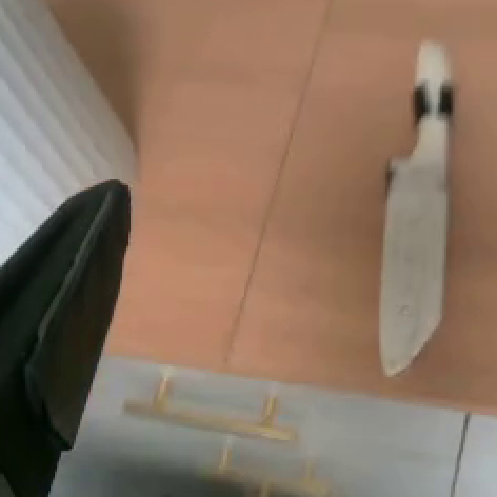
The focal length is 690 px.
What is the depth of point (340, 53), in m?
0.54
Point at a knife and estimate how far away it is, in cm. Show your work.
Pixel: (418, 171)
Endpoints: (389, 207), (448, 210)
Size in the image = √((448 − 389)² + (210 − 207)²) = 59 px
Real size ≈ 3.9 cm
Distance from the camera = focal length × real size ÷ size in the image = 690 × 3.9 ÷ 59 = 45.6 cm
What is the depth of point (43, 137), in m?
0.43
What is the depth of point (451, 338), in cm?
42.0
